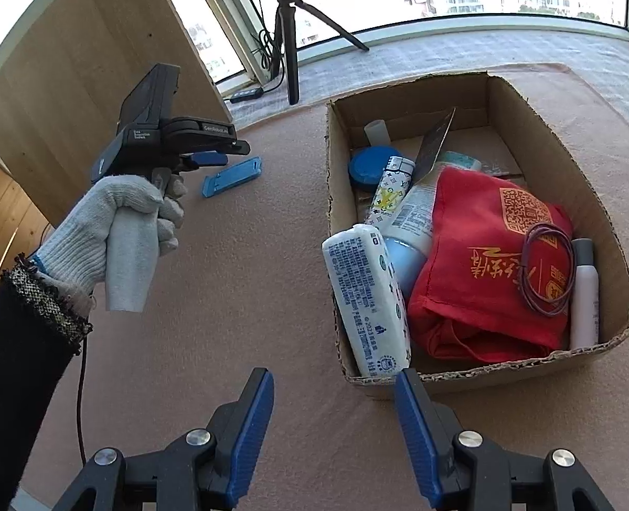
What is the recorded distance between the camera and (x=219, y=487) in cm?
5.7

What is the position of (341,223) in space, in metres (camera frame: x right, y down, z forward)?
(0.018, -0.021, 0.215)

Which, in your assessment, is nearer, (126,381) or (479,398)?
(479,398)

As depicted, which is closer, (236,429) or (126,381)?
(236,429)

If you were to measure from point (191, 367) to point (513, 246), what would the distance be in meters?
0.26

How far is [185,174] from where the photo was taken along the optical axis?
43.6 centimetres

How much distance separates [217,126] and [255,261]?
0.14 m

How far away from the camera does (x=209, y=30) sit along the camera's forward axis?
1.569 ft

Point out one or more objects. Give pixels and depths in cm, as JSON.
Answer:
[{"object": "cardboard box", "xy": [537, 143], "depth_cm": 20.0}]

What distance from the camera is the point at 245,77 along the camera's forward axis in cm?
55.2

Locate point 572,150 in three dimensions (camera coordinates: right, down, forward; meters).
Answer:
(0.254, -0.116, 0.236)

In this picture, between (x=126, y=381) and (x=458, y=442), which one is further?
(x=126, y=381)

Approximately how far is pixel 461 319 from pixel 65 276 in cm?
25.6

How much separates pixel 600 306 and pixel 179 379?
324mm

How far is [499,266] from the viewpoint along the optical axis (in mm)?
148

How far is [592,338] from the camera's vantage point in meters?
0.13

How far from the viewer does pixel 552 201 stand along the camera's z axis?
19.4cm

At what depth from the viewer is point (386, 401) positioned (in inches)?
7.31
